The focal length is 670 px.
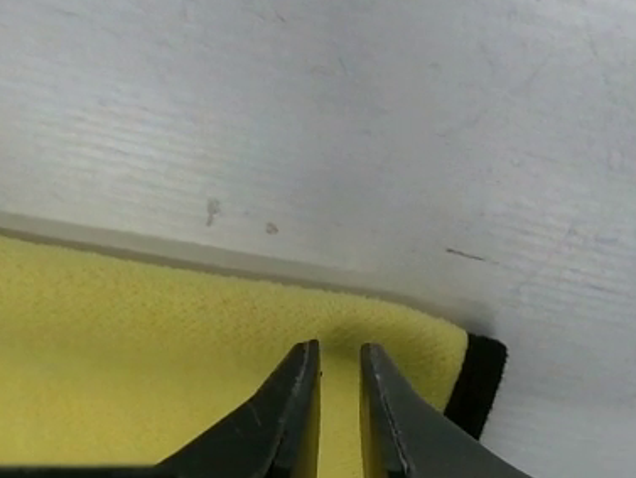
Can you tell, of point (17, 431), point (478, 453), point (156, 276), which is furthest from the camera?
point (17, 431)

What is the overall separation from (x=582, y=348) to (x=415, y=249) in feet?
0.17

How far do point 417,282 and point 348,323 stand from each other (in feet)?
0.07

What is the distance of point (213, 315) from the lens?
0.552ft

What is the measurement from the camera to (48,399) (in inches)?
7.39

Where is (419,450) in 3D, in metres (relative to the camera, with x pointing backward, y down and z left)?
(-0.084, 0.027, -0.013)

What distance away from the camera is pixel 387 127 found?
15.4 cm

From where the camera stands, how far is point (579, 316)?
0.16m

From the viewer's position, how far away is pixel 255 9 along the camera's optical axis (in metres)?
0.15

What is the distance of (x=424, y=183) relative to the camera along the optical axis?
6.19 inches

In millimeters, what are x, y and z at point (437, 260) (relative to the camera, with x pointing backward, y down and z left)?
(-163, 6, -30)

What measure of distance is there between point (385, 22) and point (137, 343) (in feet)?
0.33

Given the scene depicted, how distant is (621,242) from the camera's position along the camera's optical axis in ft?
0.51

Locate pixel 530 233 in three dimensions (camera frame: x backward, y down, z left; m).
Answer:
(-0.157, -0.001, -0.051)

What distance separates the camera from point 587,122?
14.7cm

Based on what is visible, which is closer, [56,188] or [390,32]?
[390,32]

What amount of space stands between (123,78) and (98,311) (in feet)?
0.19

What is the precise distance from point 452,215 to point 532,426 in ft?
0.21

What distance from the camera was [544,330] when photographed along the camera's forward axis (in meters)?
0.17

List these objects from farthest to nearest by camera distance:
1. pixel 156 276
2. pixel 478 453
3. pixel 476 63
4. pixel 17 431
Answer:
pixel 17 431 → pixel 156 276 → pixel 476 63 → pixel 478 453

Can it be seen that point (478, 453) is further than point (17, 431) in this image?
No

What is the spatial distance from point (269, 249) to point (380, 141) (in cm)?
3.9

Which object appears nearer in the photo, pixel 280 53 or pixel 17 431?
pixel 280 53
